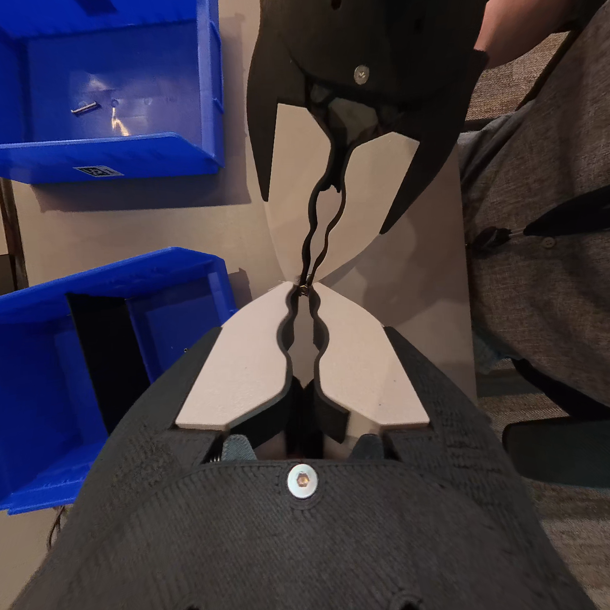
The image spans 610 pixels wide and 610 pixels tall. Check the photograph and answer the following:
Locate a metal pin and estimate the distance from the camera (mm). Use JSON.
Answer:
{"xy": [84, 108], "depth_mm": 326}

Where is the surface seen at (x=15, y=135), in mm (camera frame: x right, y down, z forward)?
(-373, -219, 330)

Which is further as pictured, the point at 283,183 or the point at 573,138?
the point at 573,138

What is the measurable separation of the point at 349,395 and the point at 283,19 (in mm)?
133

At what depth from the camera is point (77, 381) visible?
355 mm

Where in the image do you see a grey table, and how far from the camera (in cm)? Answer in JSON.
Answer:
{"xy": [248, 230], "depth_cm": 32.6}

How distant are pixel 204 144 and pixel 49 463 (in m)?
0.430

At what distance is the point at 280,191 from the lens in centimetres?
12.4

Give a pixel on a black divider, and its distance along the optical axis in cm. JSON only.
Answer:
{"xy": [109, 356], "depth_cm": 29.1}

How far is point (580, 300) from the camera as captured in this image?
0.220 meters

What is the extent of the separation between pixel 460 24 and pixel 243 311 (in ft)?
0.421

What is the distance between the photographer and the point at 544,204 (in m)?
0.243

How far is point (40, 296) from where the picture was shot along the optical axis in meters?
0.256

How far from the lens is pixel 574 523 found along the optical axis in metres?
1.020

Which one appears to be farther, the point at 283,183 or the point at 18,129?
the point at 18,129

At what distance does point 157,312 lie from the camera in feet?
1.111

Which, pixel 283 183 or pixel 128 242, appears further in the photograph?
pixel 128 242

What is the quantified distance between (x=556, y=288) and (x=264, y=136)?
0.289 metres

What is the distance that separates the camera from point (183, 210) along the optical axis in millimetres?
331

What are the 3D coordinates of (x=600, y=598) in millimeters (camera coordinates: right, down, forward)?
(1188, 1179, 1030)
